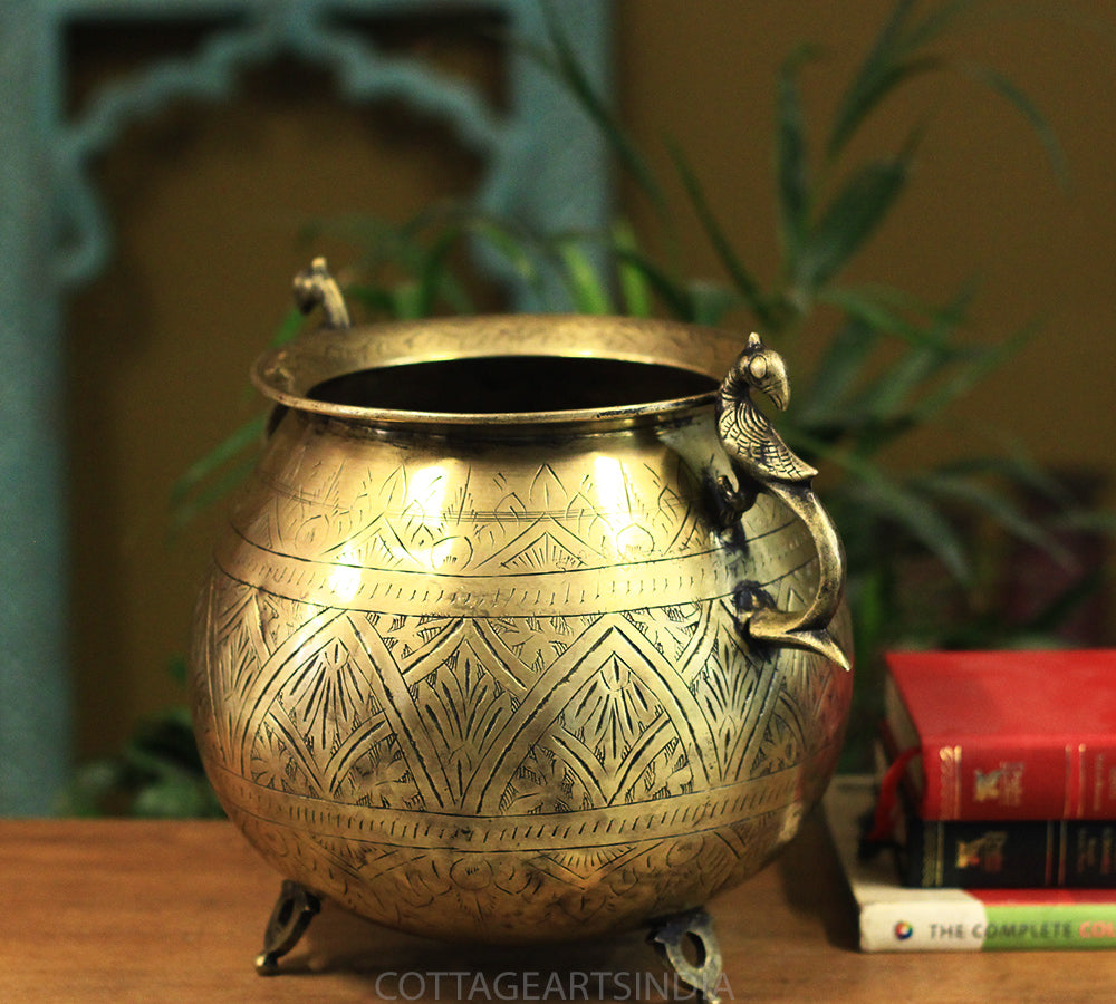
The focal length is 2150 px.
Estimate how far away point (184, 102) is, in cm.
153.4
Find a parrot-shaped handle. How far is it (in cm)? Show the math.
Pixel: (787, 488)
Endpoints: (750, 337), (834, 662)
Size in the image = sqrt((834 - 750)^2 + (662 - 337)^2) = 336 px
Real size ≈ 11.3 cm
Depth = focal length * real size / size in the image = 2150 * 11.3 / 336 = 72.3 cm
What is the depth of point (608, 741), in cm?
70.5
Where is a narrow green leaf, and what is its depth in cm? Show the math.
Pixel: (720, 239)
Endpoints: (669, 145), (767, 326)
Size in the image = sqrt((767 - 669)^2 + (326 - 145)^2) = 206 px
Real size ≈ 11.0 cm
Depth = focal length * real size / size in the image = 2150 * 11.0 / 206 = 114.8 cm
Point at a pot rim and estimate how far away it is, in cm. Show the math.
Pixel: (496, 340)
Endpoints: (251, 370), (740, 350)
Size in the image = sqrt((740 - 251)^2 + (370 - 350)^2) = 489 px
Real size ≈ 19.2 cm
Depth = focal length * real size / size in the image = 2150 * 19.2 / 489 = 84.4 cm
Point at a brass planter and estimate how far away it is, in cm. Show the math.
Pixel: (520, 627)
Endpoints: (191, 672), (838, 577)
Size in the image = sqrt((838 - 191)^2 + (672 - 577)^2) = 654 px
Real size ≈ 22.1 cm
Depth = focal length * real size / size in the image = 2150 * 22.1 / 654 = 72.7 cm
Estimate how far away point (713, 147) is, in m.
1.52
